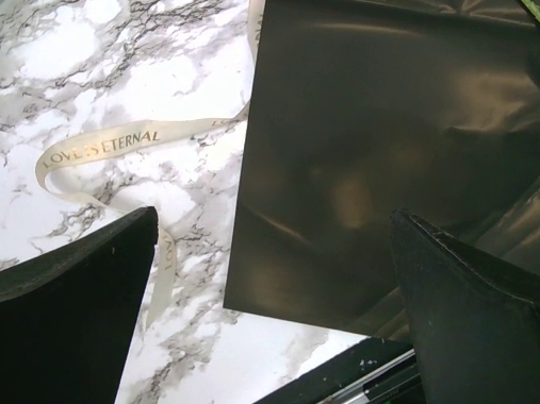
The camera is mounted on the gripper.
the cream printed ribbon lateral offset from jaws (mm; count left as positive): 145
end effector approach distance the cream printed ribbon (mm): 161
